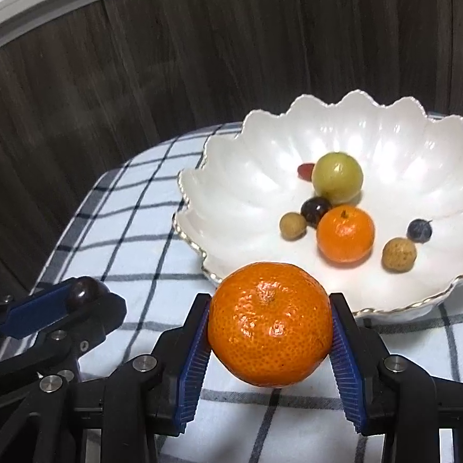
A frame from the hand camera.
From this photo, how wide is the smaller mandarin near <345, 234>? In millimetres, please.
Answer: Looks like 46 mm.
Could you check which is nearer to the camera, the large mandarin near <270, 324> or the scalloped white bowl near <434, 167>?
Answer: The large mandarin is nearer.
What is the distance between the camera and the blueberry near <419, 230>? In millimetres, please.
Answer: The blueberry near <419, 230> sits about 248 mm away.
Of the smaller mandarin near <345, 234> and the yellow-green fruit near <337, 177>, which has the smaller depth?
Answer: The smaller mandarin, it seems.
